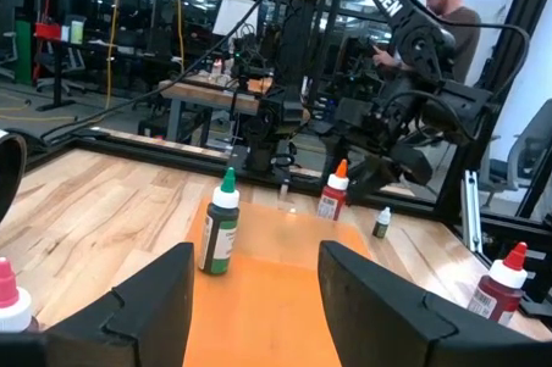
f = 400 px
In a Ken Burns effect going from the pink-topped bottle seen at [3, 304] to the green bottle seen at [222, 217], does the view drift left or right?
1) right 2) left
1) right
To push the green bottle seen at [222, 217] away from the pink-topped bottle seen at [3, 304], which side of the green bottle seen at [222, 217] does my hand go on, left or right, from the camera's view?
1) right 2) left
2) left
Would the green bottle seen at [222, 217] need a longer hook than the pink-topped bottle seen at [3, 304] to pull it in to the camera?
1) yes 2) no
1) yes
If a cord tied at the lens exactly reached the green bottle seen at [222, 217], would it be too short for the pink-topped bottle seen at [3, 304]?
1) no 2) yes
1) no
